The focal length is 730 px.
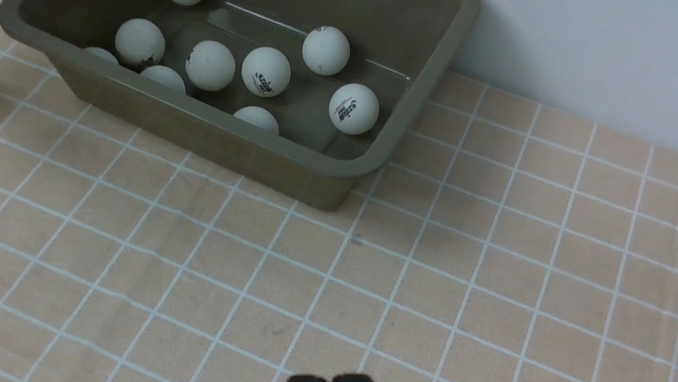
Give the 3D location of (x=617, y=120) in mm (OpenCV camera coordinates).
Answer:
(232, -58, 632)

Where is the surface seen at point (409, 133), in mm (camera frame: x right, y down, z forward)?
(58, -47, 610)

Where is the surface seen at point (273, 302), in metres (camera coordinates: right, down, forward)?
(-0.045, 0.077, 0.505)

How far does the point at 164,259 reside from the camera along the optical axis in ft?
1.698

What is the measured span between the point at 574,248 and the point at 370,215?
0.153 metres

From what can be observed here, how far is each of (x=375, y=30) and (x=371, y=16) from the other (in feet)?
0.042

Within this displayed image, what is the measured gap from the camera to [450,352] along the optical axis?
49.5 cm

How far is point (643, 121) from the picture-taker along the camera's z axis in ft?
2.038

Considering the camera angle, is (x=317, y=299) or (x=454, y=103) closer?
(x=317, y=299)

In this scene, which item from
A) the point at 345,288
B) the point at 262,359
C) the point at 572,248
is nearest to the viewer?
the point at 262,359

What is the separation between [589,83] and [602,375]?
0.802 feet

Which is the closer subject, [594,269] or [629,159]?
[594,269]

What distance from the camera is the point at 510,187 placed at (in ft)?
1.922

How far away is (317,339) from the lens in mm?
491

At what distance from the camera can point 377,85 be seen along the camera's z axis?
63.9 centimetres

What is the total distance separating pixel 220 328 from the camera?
48.9cm

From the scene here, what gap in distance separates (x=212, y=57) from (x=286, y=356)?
0.813ft

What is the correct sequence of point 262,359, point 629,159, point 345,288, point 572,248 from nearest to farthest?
point 262,359
point 345,288
point 572,248
point 629,159

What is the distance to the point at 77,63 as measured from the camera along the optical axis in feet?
1.640

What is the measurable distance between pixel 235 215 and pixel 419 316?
154 millimetres

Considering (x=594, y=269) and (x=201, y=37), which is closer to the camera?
(x=594, y=269)

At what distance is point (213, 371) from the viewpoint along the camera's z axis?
0.470 meters

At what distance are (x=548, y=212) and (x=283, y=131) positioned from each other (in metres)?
0.217
